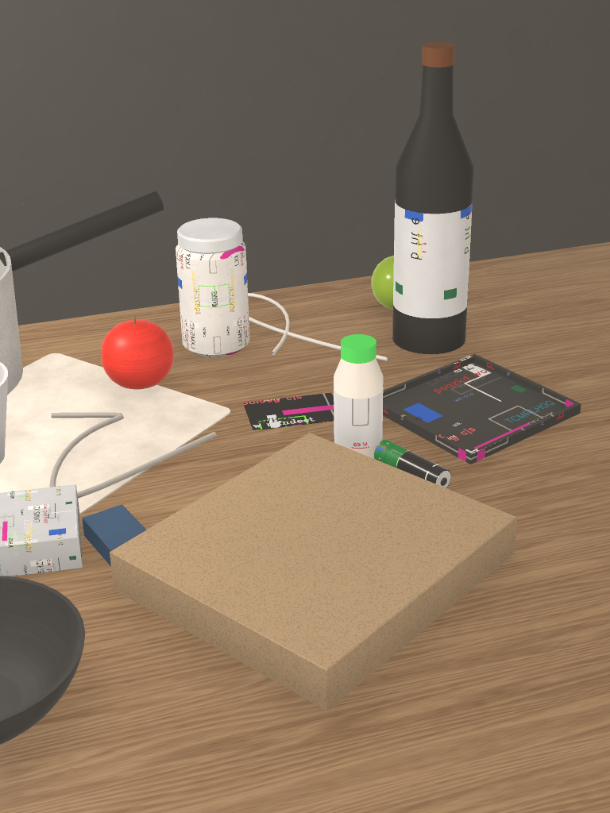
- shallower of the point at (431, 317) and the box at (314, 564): the box at (314, 564)
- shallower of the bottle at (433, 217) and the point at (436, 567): the point at (436, 567)
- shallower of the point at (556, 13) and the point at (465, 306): the point at (465, 306)
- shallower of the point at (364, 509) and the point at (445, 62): the point at (364, 509)
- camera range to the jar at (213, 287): 122.2 cm
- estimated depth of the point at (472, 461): 107.2 cm
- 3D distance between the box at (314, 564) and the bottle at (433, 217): 44.0 cm
